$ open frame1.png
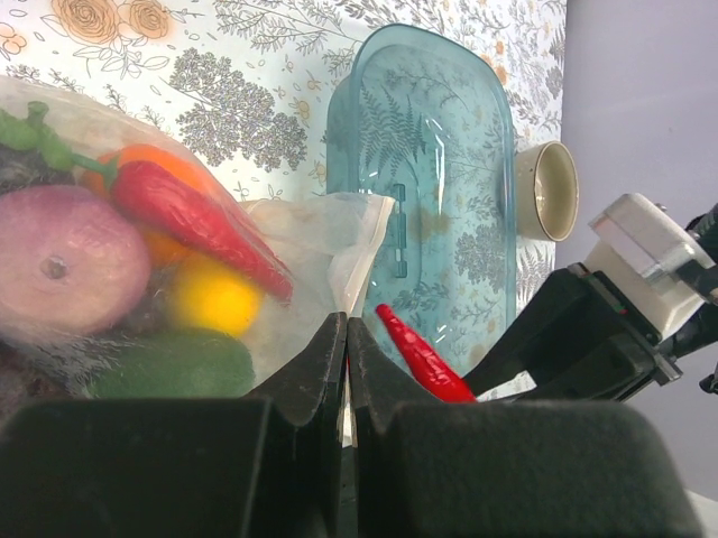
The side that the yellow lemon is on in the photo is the left.
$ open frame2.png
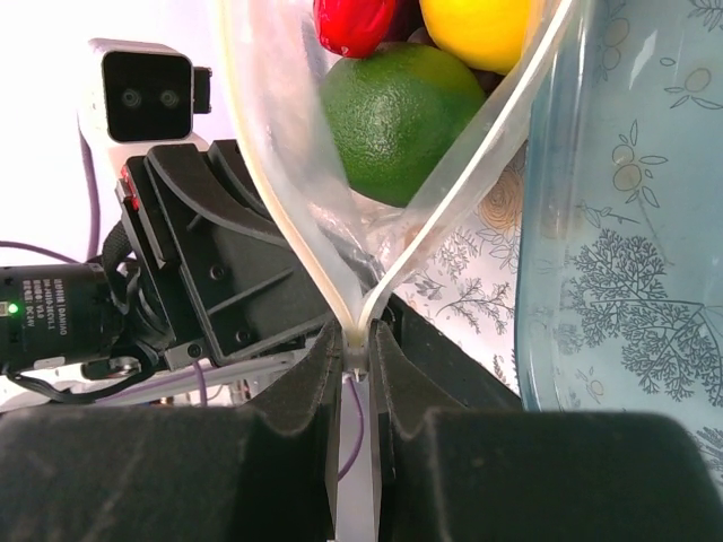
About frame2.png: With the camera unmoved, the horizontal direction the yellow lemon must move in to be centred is left.
